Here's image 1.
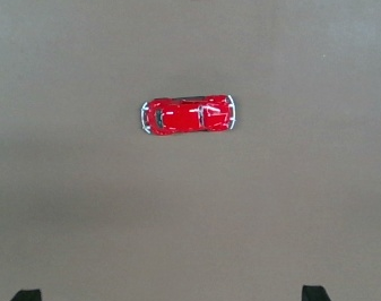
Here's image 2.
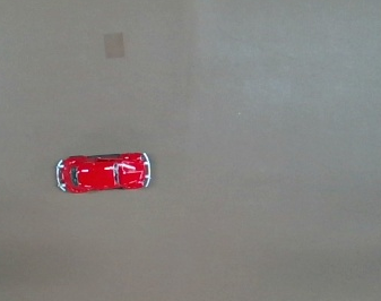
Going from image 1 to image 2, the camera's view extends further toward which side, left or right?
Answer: right
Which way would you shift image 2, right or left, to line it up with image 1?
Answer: right
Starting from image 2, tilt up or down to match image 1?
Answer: down
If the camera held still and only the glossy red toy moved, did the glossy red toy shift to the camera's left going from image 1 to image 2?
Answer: yes
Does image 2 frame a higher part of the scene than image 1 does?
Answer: yes
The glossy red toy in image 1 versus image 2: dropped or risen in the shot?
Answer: risen
